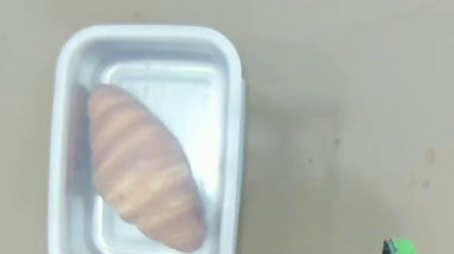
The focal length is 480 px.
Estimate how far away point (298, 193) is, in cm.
38.4
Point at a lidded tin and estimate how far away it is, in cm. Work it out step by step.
Pixel: (148, 160)
Edge pixels: (51, 156), (241, 167)
Apparent size = sqrt((241 - 51)**2 + (167 - 156)**2) = 190 px
Physical size ~ 14.6 cm
Distance = focal length * physical size / apparent size = 480 * 14.6 / 190 = 36.9 cm
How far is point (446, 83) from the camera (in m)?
0.377
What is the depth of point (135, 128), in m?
0.355
